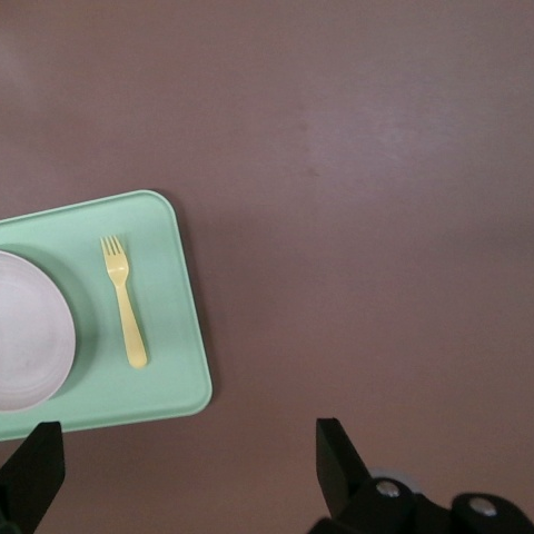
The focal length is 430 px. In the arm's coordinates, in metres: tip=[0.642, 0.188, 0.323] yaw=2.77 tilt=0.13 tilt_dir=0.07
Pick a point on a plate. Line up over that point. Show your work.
Plate: at (16, 334)
Where the gripper would land: (240, 272)
Error right in the image ≈ -0.271 m
Error up in the image ≈ -0.078 m
Image right, in the arm's axes = (cos(yaw), sin(yaw)) = (cos(2.77), sin(2.77)) = (-0.932, 0.363)
Image up, in the arm's axes = (-sin(yaw), cos(yaw)) = (-0.363, -0.932)
Move = error right * image right + error up * image up = -0.271 * (-0.932, 0.363) + (-0.078) * (-0.363, -0.932) = (0.281, -0.026) m
New position = tip + move = (0.642, 0.188) + (0.281, -0.026) = (0.923, 0.162) m
Length of the move = sqrt(0.281^2 + (-0.026)^2) = 0.282 m
Lined up to begin with (within 0.02 m)? 0.282 >= 0.02, so no
